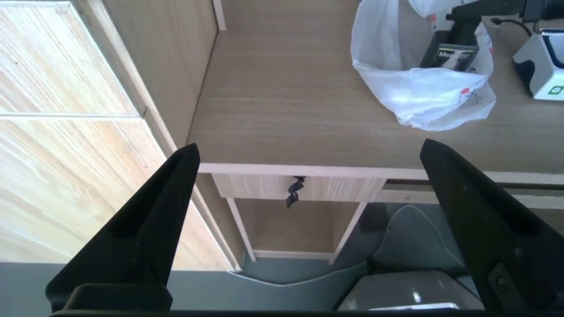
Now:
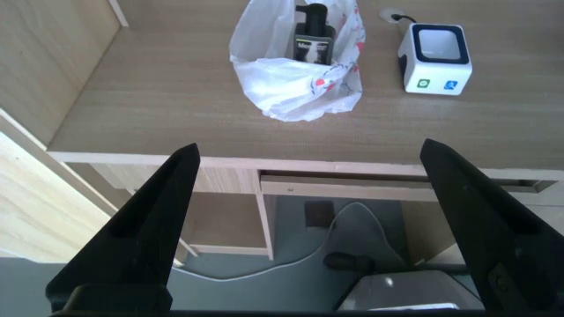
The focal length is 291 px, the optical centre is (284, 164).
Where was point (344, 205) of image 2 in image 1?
[397, 209]
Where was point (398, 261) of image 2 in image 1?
[458, 265]
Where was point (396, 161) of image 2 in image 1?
[545, 171]
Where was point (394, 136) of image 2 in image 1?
[534, 144]
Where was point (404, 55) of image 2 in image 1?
[527, 61]
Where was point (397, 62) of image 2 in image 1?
[514, 68]
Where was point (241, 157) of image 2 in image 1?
[389, 167]
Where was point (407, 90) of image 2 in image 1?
[536, 96]
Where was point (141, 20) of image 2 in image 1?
[236, 24]
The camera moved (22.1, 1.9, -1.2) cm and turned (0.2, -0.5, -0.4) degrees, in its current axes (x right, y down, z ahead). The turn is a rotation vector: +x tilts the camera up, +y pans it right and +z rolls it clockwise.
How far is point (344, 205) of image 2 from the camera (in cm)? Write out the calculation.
Match in image 1: (397, 209)
Lens distortion: small
Corrected for the turn = (397, 209) rotated by (-0.2, 0.5, 0.4) degrees = (400, 211)
Parallax in x = 400 - 344 = 56 px
Pixels from centre = 400 - 284 = 116 px
Depth = (focal length * move right - pixels from centre * move ahead) / parallax = (291 * 22.1 - 116 * (-1.2)) / 56 = (6431.1 - (-139.2)) / 56 = 6570.3 / 56 = 117.3 cm
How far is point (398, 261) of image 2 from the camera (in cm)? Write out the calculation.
Match in image 1: (458, 265)
Lens distortion: small
Corrected for the turn = (458, 265) rotated by (-0.2, 0.5, 0.4) degrees = (461, 268)
Parallax in x = 461 - 398 = 63 px
Pixels from centre = 461 - 284 = 177 px
Depth = (focal length * move right - pixels from centre * move ahead) / parallax = (291 * 22.1 - 177 * (-1.2)) / 63 = (6431.1 - (-212.4)) / 63 = 6643.5 / 63 = 105.5 cm
